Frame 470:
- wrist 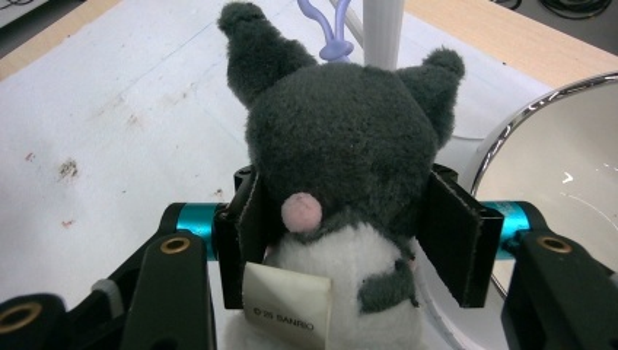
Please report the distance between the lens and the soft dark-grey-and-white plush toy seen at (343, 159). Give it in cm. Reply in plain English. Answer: Roughly 8.0 centimetres from the viewpoint.
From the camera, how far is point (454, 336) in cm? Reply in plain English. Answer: About 18.0 centimetres.
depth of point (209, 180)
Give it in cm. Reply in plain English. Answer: It's roughly 26.1 centimetres from the lens.
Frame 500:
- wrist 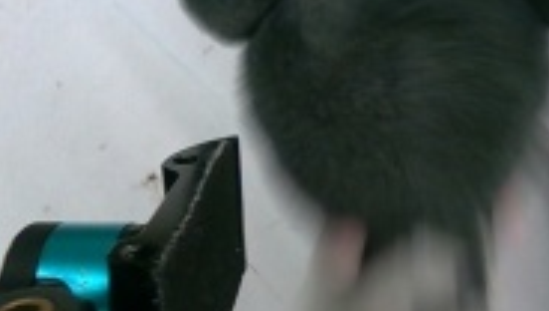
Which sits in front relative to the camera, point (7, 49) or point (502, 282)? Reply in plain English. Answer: Should be point (502, 282).
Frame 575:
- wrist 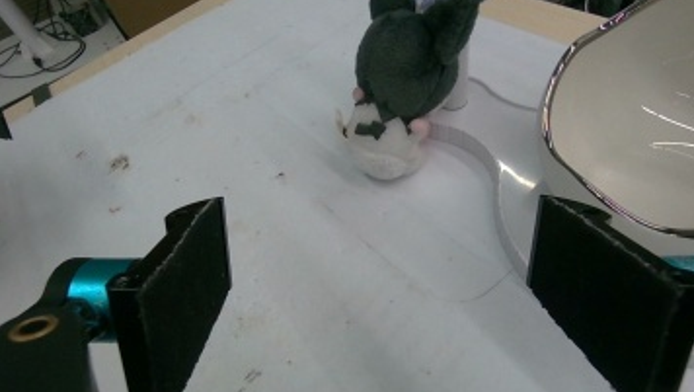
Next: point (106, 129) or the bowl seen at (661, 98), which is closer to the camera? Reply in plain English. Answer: The bowl seen at (661, 98), by the look of it.
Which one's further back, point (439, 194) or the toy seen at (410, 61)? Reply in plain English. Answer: The farther one is point (439, 194).
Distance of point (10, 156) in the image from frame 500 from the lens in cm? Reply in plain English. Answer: I'd say 27.1 centimetres.
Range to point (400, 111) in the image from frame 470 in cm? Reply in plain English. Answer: Estimated at 8.4 centimetres.
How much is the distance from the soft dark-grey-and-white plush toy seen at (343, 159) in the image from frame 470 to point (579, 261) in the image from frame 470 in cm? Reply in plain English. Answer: Best guess: 5.2 centimetres.
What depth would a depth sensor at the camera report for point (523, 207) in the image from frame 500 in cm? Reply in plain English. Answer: I'd say 20.3 centimetres.
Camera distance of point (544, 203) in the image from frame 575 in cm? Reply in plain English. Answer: About 10.0 centimetres from the camera.
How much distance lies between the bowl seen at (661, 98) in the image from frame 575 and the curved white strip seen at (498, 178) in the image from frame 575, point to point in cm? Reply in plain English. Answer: About 9.1 centimetres.
